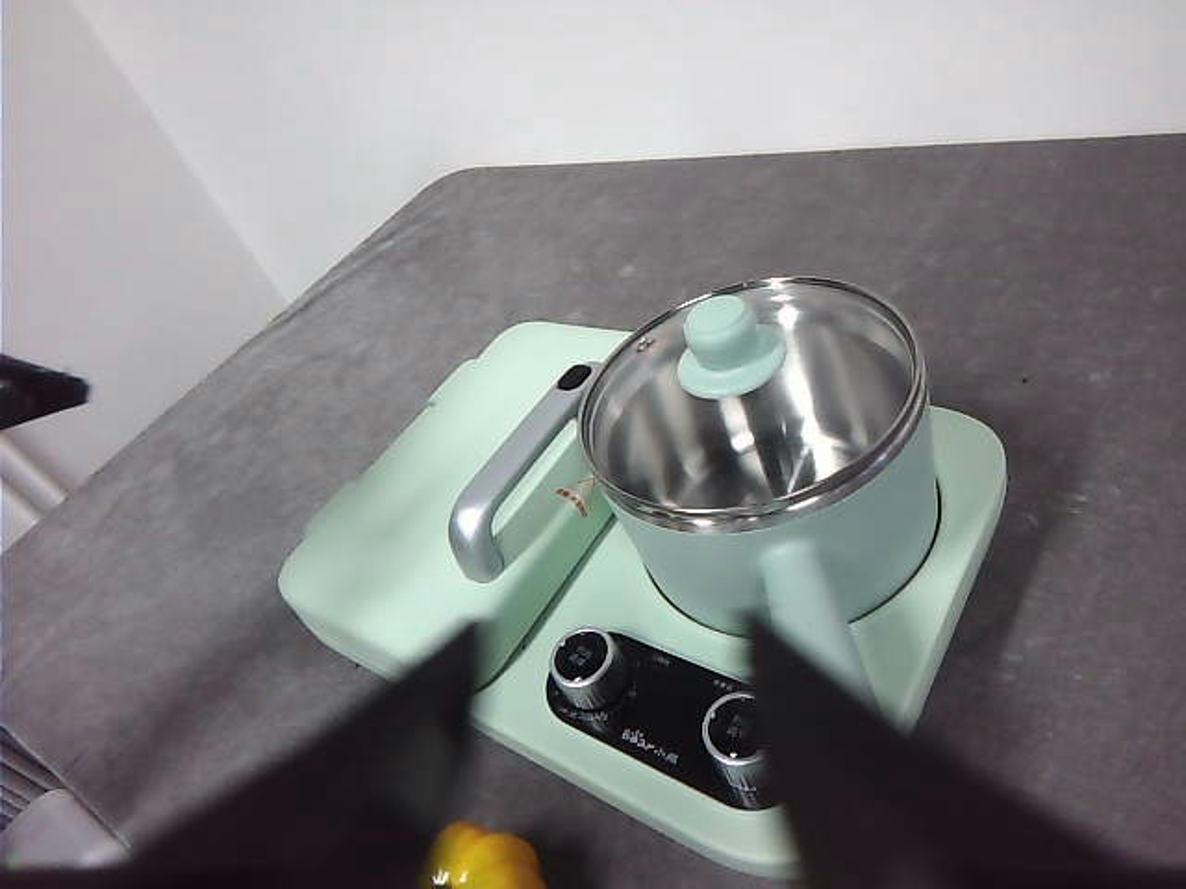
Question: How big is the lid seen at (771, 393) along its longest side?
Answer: close to 6.0 inches

